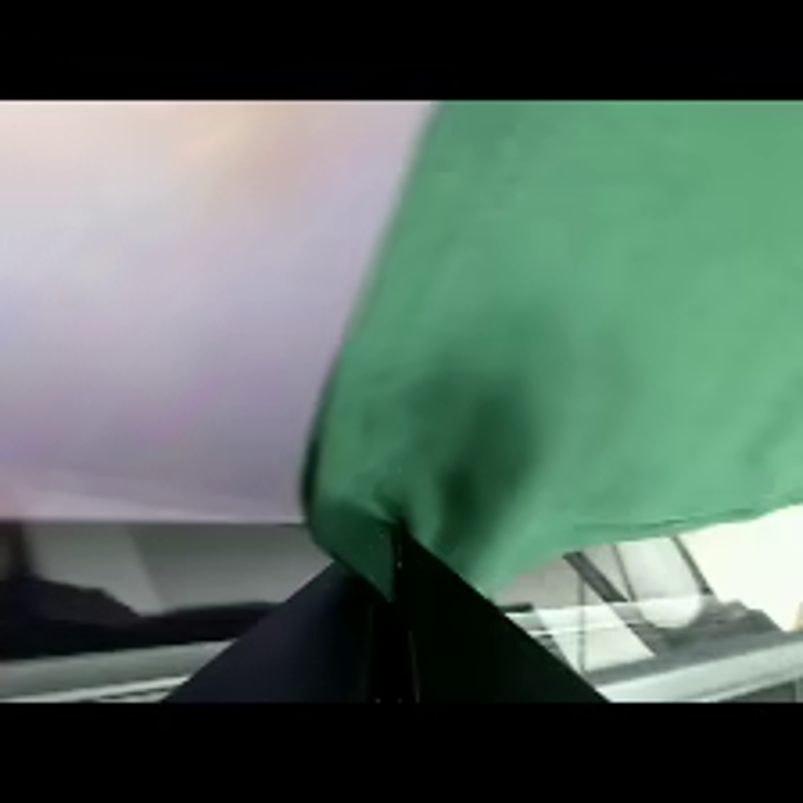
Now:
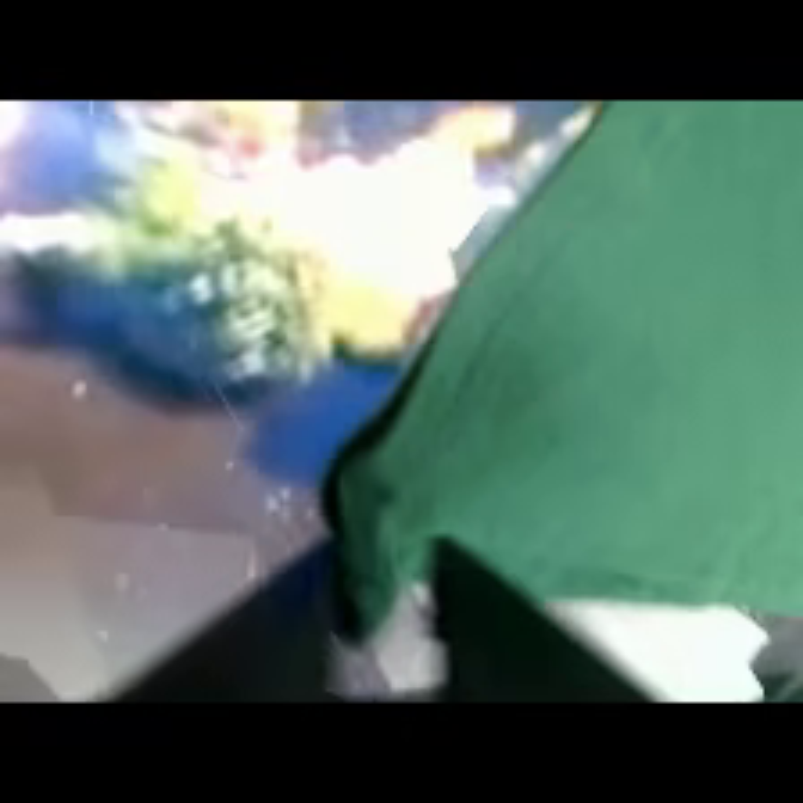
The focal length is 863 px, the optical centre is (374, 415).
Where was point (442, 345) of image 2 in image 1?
moved
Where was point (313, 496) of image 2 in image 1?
moved
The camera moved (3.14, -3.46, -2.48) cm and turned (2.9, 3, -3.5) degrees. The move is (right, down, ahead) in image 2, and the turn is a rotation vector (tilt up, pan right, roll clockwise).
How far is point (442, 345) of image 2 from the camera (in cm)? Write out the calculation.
Match in image 1: it moved, so can't triangulate
Depth by eye ≈ 18.3 cm
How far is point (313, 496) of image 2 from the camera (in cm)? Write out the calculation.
Match in image 1: it moved, so can't triangulate
Depth by eye ≈ 19.2 cm
